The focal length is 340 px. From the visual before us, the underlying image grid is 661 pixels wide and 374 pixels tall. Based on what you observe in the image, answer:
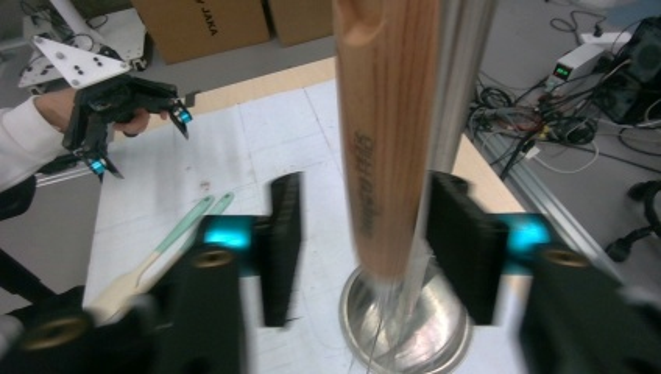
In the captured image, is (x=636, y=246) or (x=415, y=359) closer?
(x=415, y=359)

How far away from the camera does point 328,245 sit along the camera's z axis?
0.443 m

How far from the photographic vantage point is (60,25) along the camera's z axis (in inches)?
79.81

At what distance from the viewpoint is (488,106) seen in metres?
1.372

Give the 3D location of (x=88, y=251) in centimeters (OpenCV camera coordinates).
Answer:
(-88.7, 23.9, 123.1)

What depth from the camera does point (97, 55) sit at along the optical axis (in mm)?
386

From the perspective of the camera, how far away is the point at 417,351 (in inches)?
13.89

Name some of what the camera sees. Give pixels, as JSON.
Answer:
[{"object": "wooden handle", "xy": [387, 133]}]

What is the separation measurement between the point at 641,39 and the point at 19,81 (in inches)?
114.29

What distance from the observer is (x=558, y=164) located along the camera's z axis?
1227 millimetres

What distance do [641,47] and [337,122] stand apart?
1.256 m

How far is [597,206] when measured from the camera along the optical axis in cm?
111.3

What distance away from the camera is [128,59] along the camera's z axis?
6.092ft

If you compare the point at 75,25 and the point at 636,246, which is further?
the point at 75,25

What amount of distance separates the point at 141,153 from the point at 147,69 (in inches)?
64.64

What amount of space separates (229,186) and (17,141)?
0.289 meters

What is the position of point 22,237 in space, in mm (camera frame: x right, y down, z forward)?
(-1196, 200, 1308)

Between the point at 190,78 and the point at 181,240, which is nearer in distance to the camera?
the point at 181,240
